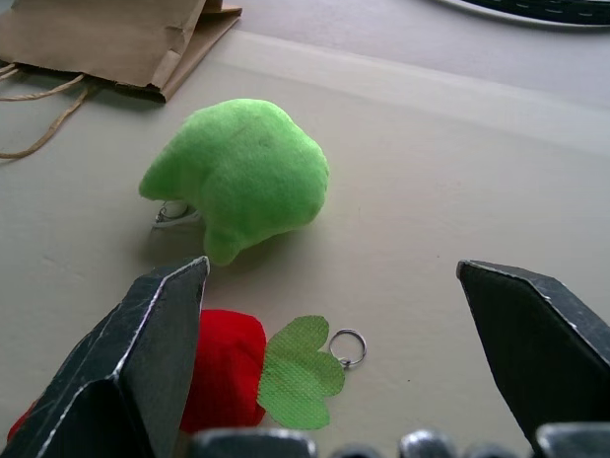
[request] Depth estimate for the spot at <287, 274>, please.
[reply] 19.5cm
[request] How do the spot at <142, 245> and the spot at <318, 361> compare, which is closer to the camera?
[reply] the spot at <318, 361>
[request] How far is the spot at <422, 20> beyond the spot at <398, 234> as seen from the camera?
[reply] 13.1cm
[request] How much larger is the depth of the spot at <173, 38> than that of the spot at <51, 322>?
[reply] 10.2cm
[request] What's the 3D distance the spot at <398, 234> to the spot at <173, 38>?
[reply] 21.6cm
